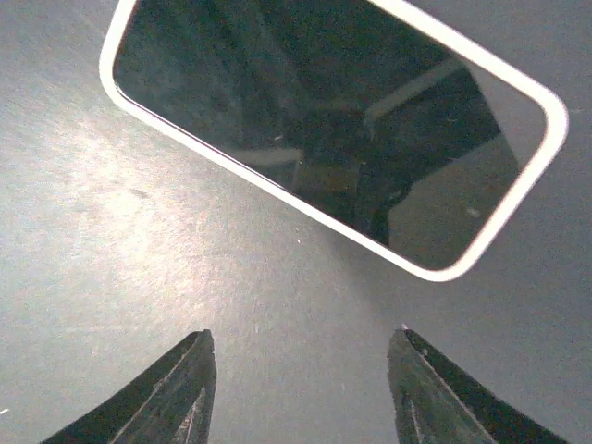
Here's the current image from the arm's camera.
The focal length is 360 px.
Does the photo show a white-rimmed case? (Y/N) Y
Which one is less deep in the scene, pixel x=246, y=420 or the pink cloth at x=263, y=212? Not visible
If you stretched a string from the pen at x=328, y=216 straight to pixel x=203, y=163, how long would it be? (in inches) No pen in view
